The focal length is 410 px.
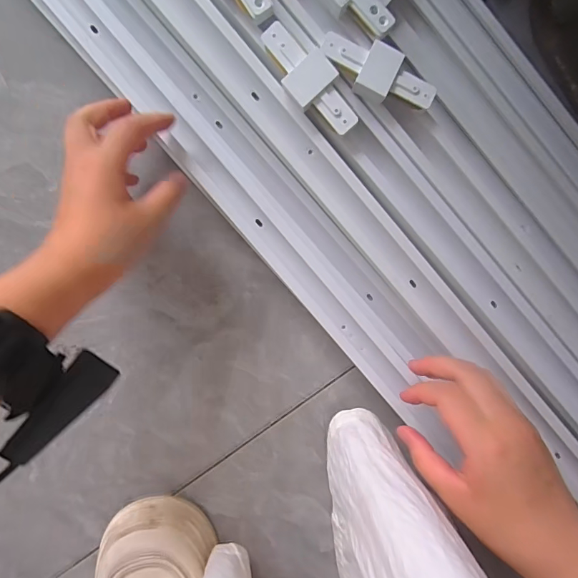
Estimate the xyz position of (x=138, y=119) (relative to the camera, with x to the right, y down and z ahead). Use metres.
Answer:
(-0.104, -0.117, 0.283)

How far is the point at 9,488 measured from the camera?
1.155ft

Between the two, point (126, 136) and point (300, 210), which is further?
point (300, 210)

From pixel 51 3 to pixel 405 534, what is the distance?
44.3 cm

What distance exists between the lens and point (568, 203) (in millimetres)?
346

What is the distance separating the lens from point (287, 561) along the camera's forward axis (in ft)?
1.257

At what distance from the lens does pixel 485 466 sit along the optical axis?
0.246m

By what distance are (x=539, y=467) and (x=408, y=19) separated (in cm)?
34.0

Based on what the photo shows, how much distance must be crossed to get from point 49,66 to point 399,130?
29.2cm

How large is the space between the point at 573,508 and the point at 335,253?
0.778 feet

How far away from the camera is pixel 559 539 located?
0.777ft

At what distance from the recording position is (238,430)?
1.221 ft

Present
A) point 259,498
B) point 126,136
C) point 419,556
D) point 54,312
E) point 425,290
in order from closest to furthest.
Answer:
1. point 419,556
2. point 54,312
3. point 126,136
4. point 425,290
5. point 259,498

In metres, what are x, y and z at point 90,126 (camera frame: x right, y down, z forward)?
(-0.141, -0.115, 0.289)

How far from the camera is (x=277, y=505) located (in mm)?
378

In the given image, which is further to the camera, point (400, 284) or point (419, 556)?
point (400, 284)

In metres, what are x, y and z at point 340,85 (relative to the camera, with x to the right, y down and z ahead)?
(0.039, -0.154, 0.309)

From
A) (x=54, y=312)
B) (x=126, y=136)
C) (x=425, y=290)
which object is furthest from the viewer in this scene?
(x=425, y=290)

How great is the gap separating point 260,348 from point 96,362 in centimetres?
14.7

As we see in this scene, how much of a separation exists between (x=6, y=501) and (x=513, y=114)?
1.783 ft

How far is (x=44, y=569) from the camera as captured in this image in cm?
36.3

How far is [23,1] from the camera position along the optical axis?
0.327m
